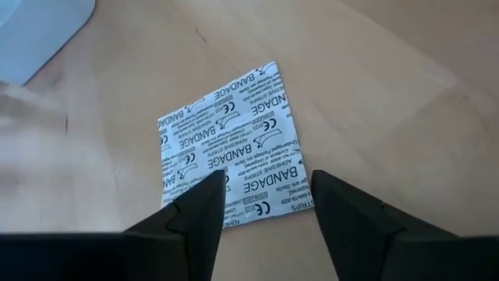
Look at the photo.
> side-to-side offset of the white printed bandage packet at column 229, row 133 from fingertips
Left 2.0 centimeters
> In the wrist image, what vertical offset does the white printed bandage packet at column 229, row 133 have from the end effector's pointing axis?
Up 1.5 centimeters
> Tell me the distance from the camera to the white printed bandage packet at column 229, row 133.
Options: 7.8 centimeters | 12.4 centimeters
12.4 centimeters
